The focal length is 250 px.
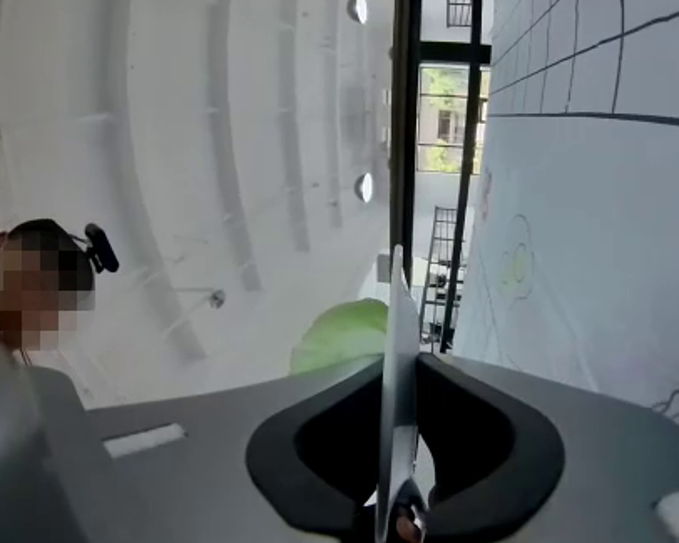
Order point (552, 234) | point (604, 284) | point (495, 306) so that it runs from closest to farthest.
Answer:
point (604, 284) → point (552, 234) → point (495, 306)

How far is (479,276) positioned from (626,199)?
0.454 m

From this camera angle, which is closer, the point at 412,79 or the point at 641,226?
the point at 641,226

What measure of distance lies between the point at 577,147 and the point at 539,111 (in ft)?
0.353

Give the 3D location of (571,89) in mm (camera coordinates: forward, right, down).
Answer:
(111, 176, -142)

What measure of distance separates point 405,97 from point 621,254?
2.331ft

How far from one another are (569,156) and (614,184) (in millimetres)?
68

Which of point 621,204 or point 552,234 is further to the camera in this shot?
point 552,234

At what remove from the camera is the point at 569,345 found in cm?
13.2

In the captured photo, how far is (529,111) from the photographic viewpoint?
204 mm

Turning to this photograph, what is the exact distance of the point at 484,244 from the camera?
469 millimetres

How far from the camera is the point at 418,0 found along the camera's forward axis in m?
0.442

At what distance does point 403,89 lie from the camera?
58.4cm

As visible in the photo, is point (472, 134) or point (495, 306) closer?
point (495, 306)

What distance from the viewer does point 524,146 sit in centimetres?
23.0

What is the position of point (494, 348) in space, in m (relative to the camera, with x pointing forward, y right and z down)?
(0.336, 0.226, 0.127)

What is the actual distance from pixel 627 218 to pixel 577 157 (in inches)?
3.04

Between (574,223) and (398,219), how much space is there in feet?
2.245

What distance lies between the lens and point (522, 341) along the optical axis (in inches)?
8.82

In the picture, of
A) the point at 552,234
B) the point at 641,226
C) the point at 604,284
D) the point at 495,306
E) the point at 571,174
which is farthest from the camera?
the point at 495,306

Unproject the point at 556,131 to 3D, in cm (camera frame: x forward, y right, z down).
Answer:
(14.7, 18.7, -12.3)

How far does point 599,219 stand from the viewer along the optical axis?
0.099m

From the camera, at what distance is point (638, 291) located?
0.225ft
